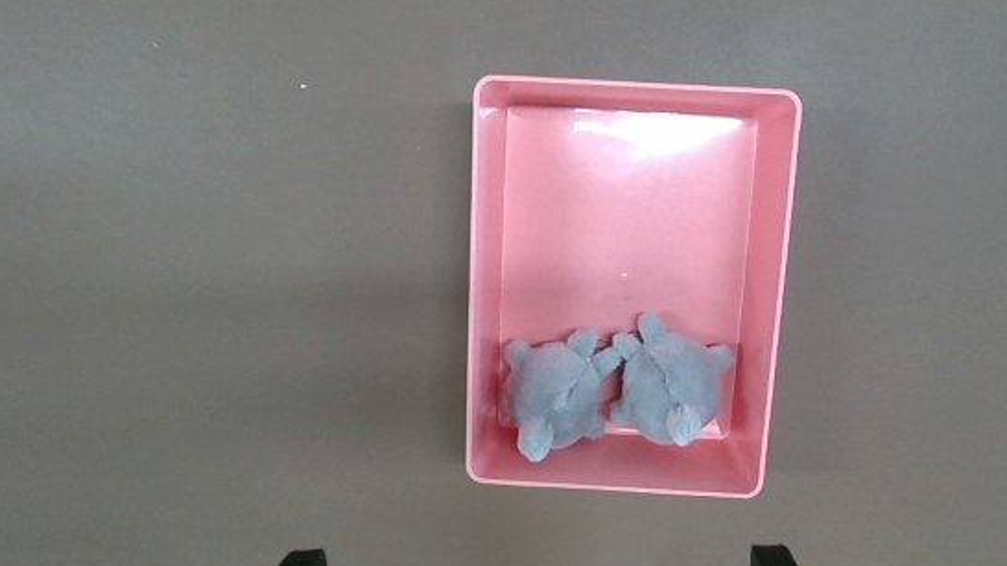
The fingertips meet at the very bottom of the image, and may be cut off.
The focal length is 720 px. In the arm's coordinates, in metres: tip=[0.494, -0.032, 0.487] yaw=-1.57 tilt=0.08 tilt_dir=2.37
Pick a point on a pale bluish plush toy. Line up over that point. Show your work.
Pale bluish plush toy: pixel (670, 399)
Spot straight below the gripper: (599, 272)
Offset right in the picture ~ 0.060 m
Offset up in the picture ~ -0.096 m
Picture right, in the arm's axes = (cos(yaw), sin(yaw)) = (cos(-1.57), sin(-1.57)) = (0.001, -1.000)
Picture up, in the arm's axes = (-sin(yaw), cos(yaw)) = (1.000, 0.001)
Move = offset right * picture right + offset up * picture up = 0.060 * (0.001, -1.000) + (-0.096) * (1.000, 0.001) = (-0.096, -0.060) m
New position = tip + move = (0.494, -0.032) + (-0.096, -0.060) = (0.398, -0.092) m
Distance to move = sqrt((-0.096)**2 + (-0.060)**2) = 0.113 m
Lined up to begin with (within 0.02 m)? 0.113 >= 0.02, so no
